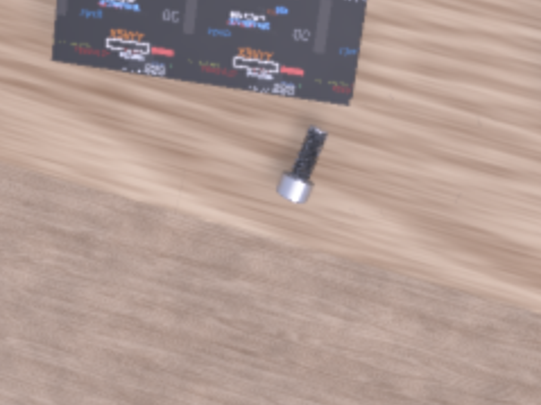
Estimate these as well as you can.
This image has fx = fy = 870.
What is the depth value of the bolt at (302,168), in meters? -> roughly 0.385 m
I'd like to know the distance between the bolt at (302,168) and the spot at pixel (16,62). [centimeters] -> roughly 14.3 cm
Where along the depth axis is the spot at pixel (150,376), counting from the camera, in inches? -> roughly 51.1 in
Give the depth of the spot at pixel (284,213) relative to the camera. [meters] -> roughly 0.402 m
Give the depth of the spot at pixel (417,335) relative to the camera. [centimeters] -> roughly 123.0 cm
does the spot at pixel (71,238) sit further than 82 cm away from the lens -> yes
